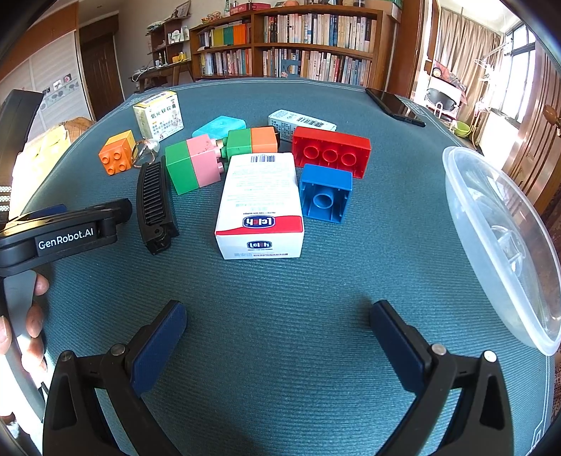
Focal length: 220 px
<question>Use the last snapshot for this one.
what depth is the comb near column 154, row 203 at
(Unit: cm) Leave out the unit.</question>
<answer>14.0</answer>
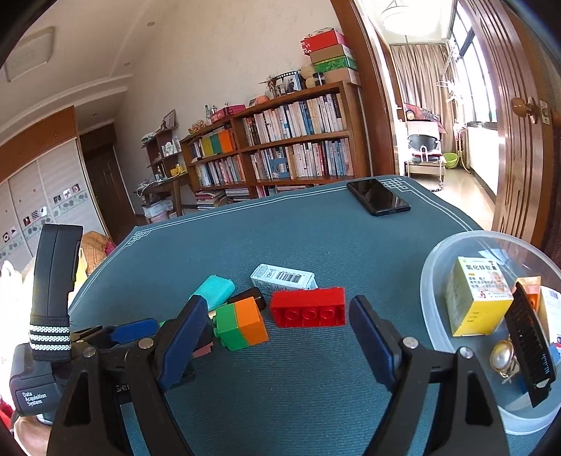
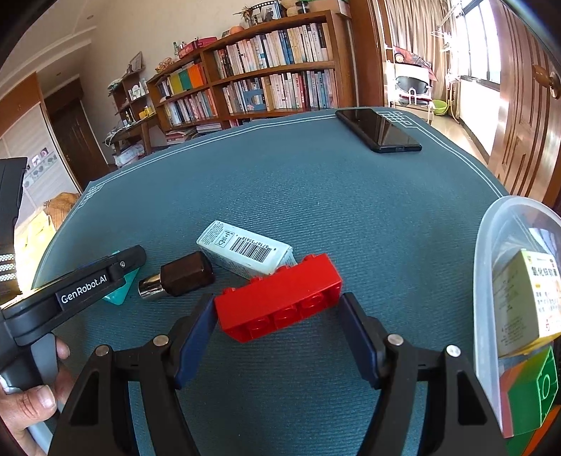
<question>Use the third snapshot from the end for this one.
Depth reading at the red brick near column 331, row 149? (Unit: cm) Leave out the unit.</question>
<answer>16.5</answer>
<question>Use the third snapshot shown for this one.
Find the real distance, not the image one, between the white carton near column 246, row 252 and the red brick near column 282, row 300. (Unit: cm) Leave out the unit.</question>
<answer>4.3</answer>
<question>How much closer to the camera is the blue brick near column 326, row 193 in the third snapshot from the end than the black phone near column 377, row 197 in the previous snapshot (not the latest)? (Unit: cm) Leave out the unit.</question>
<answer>25.3</answer>
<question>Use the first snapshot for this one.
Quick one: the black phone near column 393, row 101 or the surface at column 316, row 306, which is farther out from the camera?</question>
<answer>black phone near column 393, row 101</answer>
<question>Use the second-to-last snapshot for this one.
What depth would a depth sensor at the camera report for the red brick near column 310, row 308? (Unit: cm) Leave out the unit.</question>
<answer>17.3</answer>
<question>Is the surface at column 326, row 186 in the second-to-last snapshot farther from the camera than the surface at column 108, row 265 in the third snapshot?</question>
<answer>Yes</answer>
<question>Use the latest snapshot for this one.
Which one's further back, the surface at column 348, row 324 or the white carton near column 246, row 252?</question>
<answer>white carton near column 246, row 252</answer>
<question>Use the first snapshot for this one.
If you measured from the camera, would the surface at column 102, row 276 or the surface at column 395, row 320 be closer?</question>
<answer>surface at column 395, row 320</answer>
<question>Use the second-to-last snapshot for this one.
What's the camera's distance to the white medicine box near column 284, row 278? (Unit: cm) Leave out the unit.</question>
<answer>21.4</answer>
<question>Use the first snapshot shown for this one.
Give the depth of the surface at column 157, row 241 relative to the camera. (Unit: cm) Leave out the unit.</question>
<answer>12.1</answer>
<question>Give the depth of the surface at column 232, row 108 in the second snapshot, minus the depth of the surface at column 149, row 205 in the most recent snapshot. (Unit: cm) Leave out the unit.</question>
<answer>103.3</answer>
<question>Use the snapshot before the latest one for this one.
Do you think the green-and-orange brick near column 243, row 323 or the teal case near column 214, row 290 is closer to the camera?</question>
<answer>green-and-orange brick</answer>
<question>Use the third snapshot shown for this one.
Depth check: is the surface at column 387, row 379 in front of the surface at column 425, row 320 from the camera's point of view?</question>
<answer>Yes</answer>
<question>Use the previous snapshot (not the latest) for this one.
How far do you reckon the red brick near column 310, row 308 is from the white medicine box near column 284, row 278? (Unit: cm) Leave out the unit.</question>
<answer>4.9</answer>
